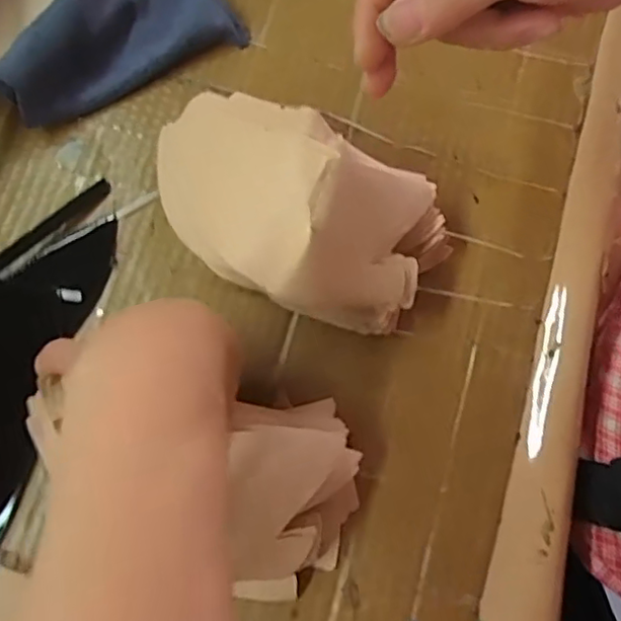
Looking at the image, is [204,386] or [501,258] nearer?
[204,386]

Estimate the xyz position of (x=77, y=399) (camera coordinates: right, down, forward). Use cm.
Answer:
(-7.2, 2.7, 19.8)

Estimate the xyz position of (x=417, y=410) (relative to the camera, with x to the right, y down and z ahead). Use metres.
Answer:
(0.059, 0.054, 0.348)

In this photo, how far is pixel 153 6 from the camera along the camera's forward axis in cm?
38.3

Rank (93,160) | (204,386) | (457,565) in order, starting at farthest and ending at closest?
1. (93,160)
2. (457,565)
3. (204,386)

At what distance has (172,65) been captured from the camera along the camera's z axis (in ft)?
1.238

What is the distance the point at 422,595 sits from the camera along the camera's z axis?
0.328 m

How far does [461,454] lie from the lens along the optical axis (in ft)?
1.111

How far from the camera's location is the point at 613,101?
357 millimetres

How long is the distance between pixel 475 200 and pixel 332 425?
15.4 centimetres

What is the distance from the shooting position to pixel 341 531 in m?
0.335

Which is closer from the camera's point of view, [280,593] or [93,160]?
[280,593]

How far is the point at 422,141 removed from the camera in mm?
370

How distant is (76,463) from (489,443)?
8.96 inches

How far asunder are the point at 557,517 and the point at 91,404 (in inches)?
9.65

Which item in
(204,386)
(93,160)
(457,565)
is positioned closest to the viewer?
(204,386)

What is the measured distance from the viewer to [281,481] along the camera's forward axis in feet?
0.959

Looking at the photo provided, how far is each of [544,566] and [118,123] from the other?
34.6 cm

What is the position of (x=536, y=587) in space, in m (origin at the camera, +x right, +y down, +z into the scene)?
(0.112, 0.136, 0.320)

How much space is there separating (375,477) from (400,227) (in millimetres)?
134

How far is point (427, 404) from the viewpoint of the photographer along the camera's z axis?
1.140ft

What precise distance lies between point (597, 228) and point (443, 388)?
0.432ft

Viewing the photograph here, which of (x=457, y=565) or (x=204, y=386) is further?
(x=457, y=565)
